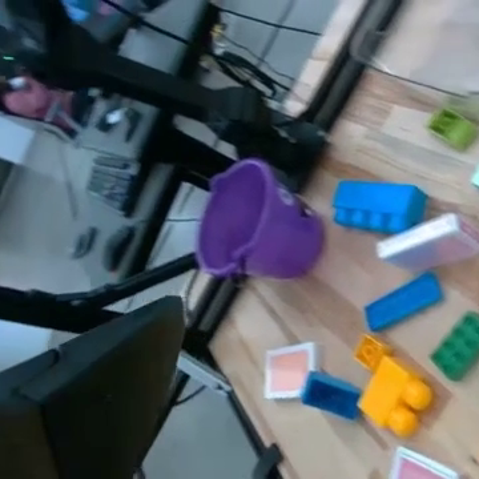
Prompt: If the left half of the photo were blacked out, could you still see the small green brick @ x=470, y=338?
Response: Yes

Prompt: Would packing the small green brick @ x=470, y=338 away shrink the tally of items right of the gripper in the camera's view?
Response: Yes

